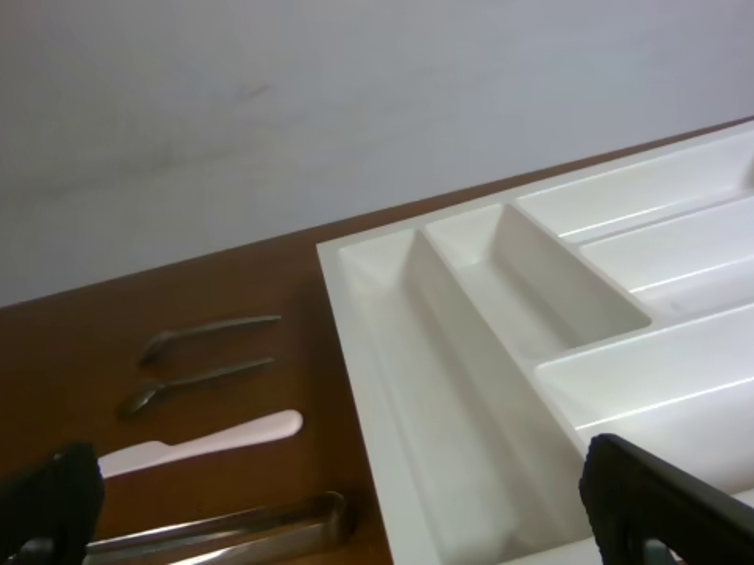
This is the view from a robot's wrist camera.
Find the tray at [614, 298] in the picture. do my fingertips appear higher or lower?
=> lower
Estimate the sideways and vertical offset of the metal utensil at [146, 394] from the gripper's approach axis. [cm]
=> left 16.0 cm, down 18.7 cm
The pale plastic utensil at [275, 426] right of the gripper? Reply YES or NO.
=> NO
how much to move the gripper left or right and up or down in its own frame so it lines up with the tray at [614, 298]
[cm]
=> right 16.3 cm, down 7.2 cm
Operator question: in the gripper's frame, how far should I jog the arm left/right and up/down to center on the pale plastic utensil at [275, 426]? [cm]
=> left 4.7 cm, down 16.5 cm
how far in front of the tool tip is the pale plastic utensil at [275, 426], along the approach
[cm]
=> 19.5 cm
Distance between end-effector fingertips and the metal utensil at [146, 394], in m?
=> 0.355 m
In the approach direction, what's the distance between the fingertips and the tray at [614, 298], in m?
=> 0.202 m
